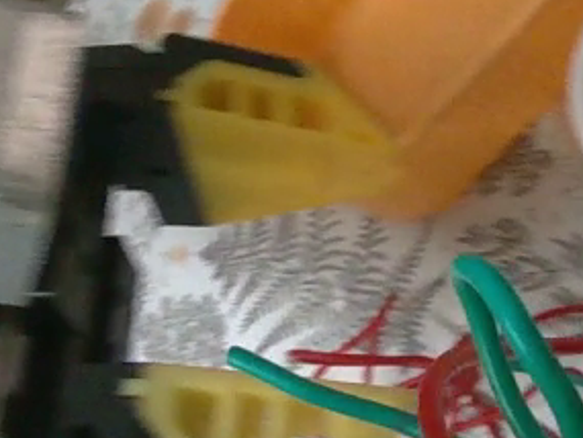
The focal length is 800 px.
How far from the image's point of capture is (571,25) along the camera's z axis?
308 millimetres

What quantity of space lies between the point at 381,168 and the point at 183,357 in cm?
25.0

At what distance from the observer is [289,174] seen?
0.700 feet

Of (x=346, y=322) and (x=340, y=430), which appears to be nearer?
(x=340, y=430)

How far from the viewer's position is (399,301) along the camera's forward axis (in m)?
0.36

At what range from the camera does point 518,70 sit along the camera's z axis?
12.13 inches

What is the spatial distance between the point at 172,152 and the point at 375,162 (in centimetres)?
5.2

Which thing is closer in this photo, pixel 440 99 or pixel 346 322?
pixel 440 99

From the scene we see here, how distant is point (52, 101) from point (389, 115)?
29.1 centimetres

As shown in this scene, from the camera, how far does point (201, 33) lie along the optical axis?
1.754 ft

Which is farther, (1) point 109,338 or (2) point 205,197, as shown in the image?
(2) point 205,197

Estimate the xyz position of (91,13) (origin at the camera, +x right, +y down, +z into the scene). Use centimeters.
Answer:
(-16.8, -17.2, 65.4)

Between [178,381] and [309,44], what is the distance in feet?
1.00

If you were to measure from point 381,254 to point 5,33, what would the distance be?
10.62 inches

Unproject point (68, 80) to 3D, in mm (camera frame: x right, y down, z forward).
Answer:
(-35, -22, 124)

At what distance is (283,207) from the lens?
0.739 ft

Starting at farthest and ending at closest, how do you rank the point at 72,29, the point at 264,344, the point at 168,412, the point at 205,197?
the point at 264,344 → the point at 205,197 → the point at 168,412 → the point at 72,29

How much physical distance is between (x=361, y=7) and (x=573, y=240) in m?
0.18

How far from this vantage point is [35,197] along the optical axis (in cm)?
11.7

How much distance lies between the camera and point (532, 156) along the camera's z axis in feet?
1.13

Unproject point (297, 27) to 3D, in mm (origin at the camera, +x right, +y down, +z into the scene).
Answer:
(3, -103, 431)

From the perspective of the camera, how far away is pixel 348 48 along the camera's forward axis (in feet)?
1.43

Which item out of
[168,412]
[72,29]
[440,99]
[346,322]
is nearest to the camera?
[72,29]
